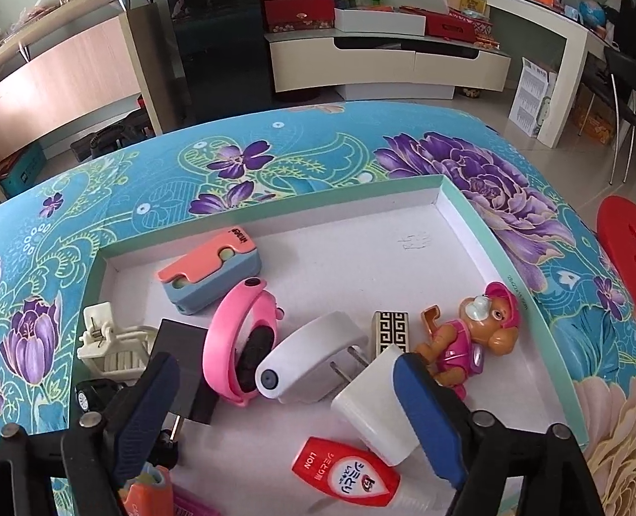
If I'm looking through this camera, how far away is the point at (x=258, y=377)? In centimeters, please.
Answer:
The point at (x=258, y=377) sits about 13.4 centimeters away.
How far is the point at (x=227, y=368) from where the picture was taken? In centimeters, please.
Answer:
It's roughly 13.2 centimeters from the lens.
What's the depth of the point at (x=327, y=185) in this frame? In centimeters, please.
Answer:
Its depth is about 27.1 centimeters.
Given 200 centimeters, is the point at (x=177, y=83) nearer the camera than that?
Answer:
yes
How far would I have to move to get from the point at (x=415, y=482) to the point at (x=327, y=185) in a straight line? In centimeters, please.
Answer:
roughly 23.5 centimeters
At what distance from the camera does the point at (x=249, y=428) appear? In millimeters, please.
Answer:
148 millimeters from the camera.
